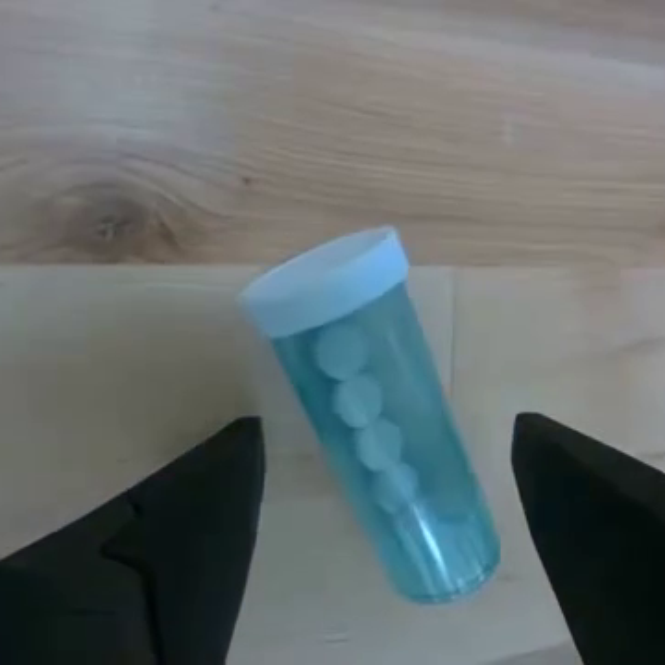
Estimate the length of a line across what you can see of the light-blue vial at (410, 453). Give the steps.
Real size ≈ 6.6 cm
Opposite edges: (310, 252), (477, 586)
Apparent size = √((477 − 310)² + (586 − 252)²) = 373 px
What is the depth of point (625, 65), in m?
0.121
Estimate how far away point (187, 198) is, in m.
0.098
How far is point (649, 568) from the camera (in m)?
0.067
